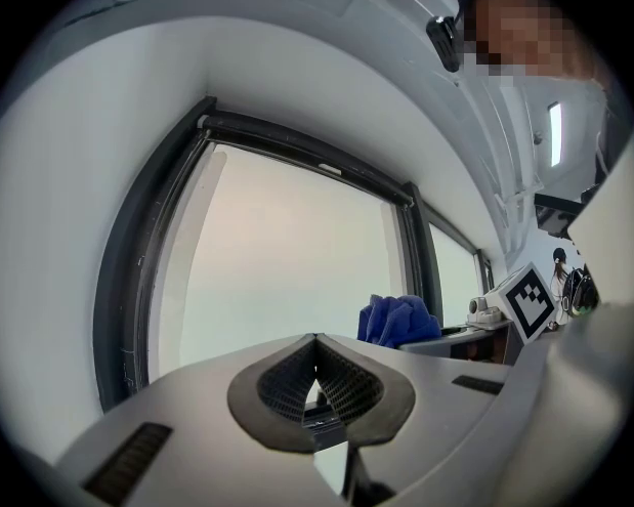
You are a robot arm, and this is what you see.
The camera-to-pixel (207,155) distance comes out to 35.5 cm.
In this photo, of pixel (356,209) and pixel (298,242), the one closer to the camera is pixel (298,242).
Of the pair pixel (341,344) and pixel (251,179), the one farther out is pixel (251,179).
